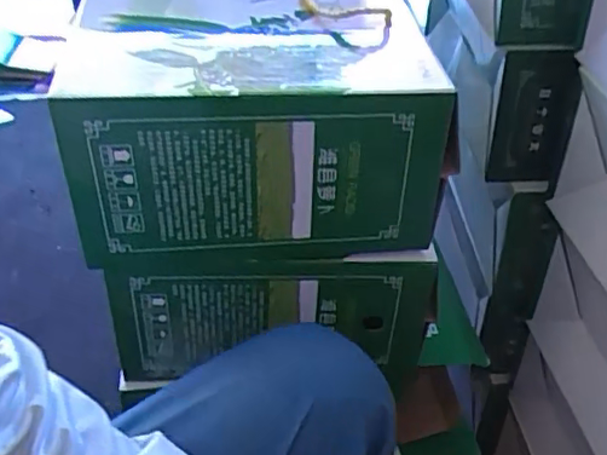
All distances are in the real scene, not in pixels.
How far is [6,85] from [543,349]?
1279mm

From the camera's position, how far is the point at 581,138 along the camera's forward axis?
56.2 centimetres

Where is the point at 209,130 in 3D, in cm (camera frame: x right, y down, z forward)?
(-5.9, -6.2, 44.6)

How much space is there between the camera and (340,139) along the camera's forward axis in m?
0.465

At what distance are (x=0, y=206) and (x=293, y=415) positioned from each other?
3.275 feet

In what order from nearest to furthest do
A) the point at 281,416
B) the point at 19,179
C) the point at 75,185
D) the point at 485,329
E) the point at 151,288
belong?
the point at 281,416 → the point at 75,185 → the point at 151,288 → the point at 485,329 → the point at 19,179

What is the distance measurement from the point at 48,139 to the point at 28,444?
1221 millimetres

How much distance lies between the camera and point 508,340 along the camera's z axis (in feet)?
2.553

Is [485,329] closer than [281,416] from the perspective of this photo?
No

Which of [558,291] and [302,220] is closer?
[302,220]

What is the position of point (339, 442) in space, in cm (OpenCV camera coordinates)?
(2.1, 12.7, 40.2)

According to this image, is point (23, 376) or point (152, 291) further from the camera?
point (152, 291)

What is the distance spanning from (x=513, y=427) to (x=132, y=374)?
1.558 feet

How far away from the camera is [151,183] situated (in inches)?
18.47

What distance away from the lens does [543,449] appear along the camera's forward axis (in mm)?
709

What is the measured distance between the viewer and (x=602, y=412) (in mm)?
579

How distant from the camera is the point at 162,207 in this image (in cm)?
48.3

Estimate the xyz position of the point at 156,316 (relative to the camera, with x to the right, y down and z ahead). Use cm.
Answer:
(-11.7, 7.2, 56.1)

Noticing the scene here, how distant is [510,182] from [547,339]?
159 millimetres

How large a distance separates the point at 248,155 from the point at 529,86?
27.8 cm

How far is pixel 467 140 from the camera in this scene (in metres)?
0.760

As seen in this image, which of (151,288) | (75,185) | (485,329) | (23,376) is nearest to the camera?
(23,376)

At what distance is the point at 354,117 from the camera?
0.453 metres
